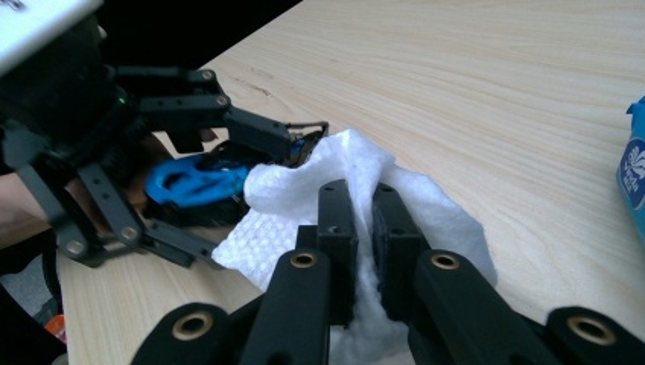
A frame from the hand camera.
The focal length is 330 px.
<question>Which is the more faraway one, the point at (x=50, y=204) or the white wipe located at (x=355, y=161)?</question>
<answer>The point at (x=50, y=204).</answer>
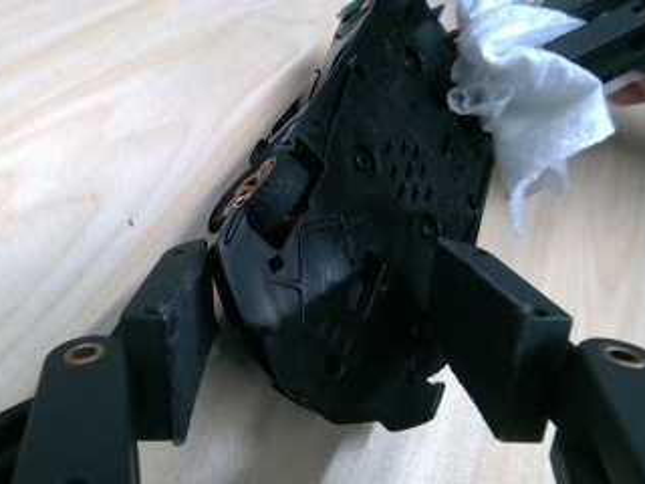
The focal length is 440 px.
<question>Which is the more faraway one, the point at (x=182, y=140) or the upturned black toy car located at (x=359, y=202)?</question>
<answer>The point at (x=182, y=140).</answer>
